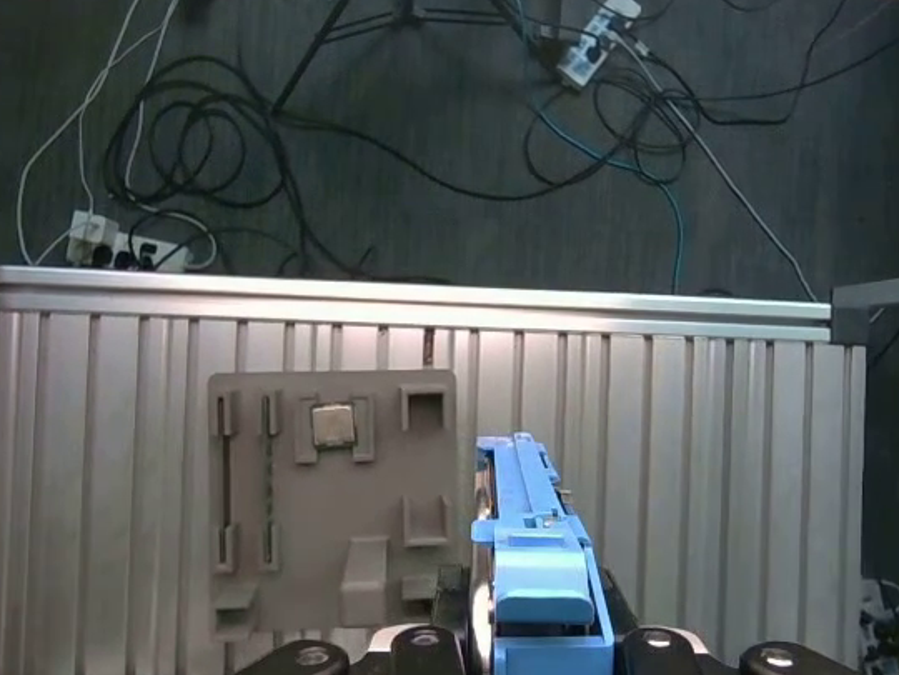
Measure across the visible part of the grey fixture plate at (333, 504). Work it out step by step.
Physical span ≈ 21.7 cm
Edges: (333, 372), (337, 627)
Apparent span = √((337 − 333)² + (627 − 372)²) = 255 px
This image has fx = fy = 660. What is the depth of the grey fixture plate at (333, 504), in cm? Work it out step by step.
Distance from the camera = focal length × physical span ÷ apparent span = 660 × 21.7 ÷ 255 = 56.2 cm
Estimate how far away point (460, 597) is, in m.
0.132
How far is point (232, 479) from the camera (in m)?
0.549
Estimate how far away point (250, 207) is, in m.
1.390
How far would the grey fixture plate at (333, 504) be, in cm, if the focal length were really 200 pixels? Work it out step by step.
Distance from the camera = focal length × physical span ÷ apparent span = 200 × 21.7 ÷ 255 = 17.0 cm
